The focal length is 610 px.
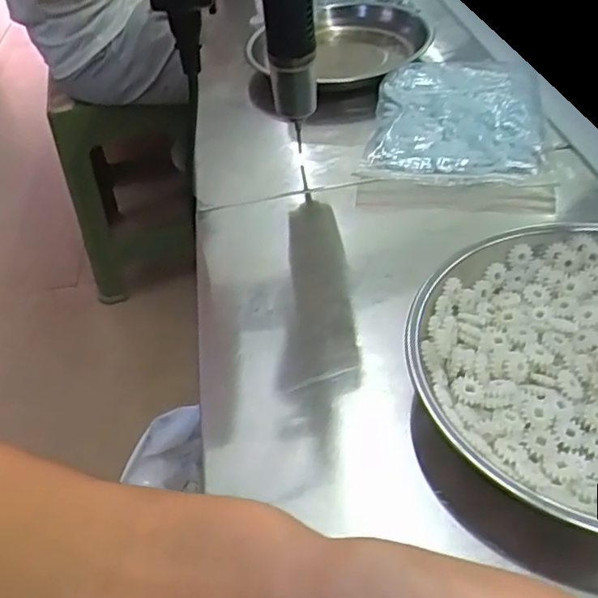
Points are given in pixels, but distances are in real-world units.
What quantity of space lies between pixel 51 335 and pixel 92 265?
239mm

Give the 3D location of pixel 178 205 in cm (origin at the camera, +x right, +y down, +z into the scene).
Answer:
(-30.2, -23.5, 153.5)

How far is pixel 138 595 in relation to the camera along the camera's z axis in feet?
0.576

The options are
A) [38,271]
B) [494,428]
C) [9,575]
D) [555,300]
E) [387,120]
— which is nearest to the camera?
[9,575]

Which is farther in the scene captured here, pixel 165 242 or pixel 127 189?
pixel 127 189

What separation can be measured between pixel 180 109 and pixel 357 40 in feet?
1.546

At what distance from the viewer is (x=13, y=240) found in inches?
60.57

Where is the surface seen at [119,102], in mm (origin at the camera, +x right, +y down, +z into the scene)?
(-326, -356, 1108)

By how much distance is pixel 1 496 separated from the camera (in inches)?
9.12

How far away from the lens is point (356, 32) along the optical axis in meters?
0.675

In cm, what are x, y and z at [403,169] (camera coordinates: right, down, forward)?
(8.0, -9.9, 46.7)

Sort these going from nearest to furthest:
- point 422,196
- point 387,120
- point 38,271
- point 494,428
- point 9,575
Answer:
point 9,575
point 494,428
point 422,196
point 387,120
point 38,271

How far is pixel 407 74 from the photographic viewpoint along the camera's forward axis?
54.0 cm

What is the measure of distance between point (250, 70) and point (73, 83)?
637mm

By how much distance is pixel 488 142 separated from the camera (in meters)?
0.468

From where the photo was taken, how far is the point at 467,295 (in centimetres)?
35.1

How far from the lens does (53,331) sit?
153.6cm

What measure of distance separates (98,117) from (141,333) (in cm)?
52.7

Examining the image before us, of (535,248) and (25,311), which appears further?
(25,311)

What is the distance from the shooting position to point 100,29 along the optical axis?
3.360 ft

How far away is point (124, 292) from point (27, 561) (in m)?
1.261

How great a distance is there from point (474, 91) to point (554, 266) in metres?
0.217

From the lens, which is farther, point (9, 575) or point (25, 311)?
point (25, 311)
